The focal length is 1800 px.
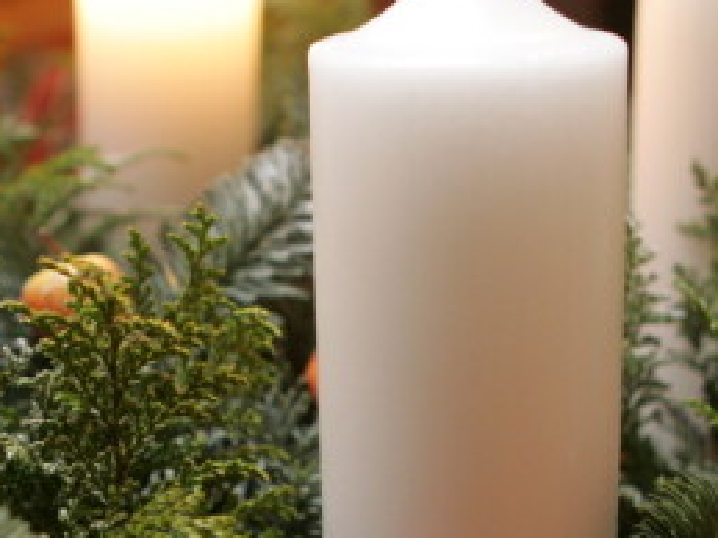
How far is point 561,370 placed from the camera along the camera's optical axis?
454 mm

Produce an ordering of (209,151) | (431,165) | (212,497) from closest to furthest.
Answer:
1. (431,165)
2. (212,497)
3. (209,151)

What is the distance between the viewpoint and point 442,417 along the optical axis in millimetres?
450

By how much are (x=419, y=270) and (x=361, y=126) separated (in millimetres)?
38

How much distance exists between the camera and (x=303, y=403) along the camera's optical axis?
23.6 inches

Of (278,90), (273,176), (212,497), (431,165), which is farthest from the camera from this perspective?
(278,90)

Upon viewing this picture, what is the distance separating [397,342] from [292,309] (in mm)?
206

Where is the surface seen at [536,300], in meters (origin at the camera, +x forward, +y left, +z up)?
(0.45, -0.04, -0.01)

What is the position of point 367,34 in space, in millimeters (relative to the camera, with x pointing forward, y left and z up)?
(459, -2, 59)

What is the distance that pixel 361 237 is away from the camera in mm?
447

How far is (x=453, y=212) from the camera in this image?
17.3 inches

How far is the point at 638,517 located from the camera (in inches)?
22.2

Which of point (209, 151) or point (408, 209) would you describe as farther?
point (209, 151)

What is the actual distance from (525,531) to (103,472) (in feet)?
0.36

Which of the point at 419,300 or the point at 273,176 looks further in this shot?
the point at 273,176

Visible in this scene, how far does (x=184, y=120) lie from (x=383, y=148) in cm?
32

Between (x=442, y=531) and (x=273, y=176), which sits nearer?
(x=442, y=531)

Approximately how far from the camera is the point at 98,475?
0.47 m

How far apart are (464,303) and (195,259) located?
0.08 m

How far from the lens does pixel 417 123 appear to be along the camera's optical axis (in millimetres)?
435

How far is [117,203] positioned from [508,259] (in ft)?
1.13

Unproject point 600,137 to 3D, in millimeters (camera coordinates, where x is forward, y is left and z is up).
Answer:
(449, -59, 32)

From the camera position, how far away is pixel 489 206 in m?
0.44
